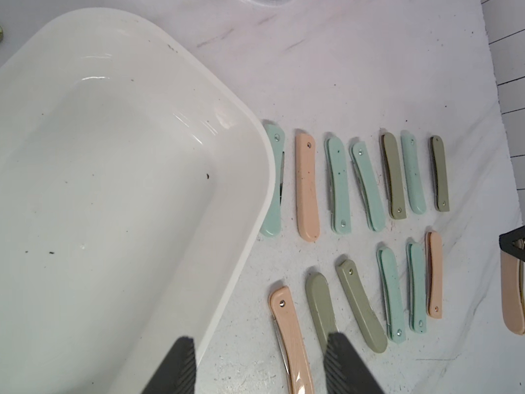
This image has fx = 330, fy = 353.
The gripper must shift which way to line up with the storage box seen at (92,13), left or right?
Pretty sure it's left.
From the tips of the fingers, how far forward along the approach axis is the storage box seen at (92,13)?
14.2 cm or so.
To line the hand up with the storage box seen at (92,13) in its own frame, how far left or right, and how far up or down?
Move the gripper 8.8 cm to the left and 7.3 cm up.
